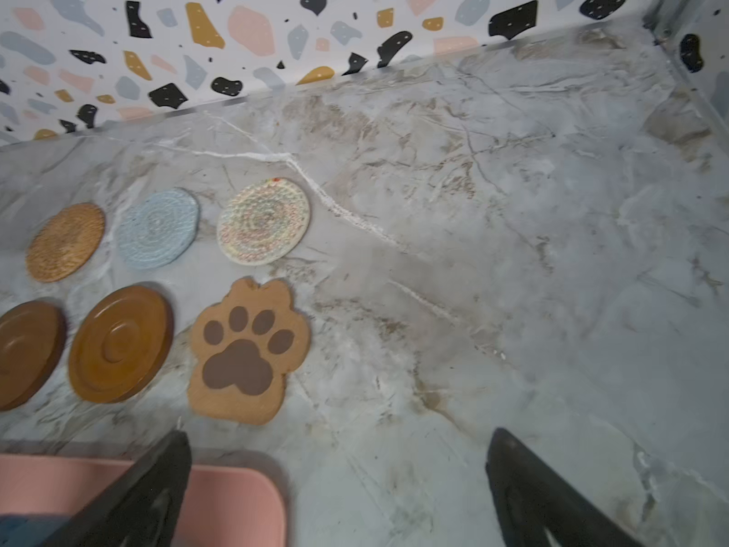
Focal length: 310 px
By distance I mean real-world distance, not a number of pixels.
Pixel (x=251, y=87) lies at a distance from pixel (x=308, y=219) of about 273 mm.
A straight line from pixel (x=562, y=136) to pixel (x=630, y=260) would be 133 mm long.
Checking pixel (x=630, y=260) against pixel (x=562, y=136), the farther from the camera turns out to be pixel (x=562, y=136).
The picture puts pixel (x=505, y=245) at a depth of 282 mm.
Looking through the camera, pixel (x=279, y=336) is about 269 mm away.
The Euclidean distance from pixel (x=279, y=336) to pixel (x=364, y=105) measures 284 mm.
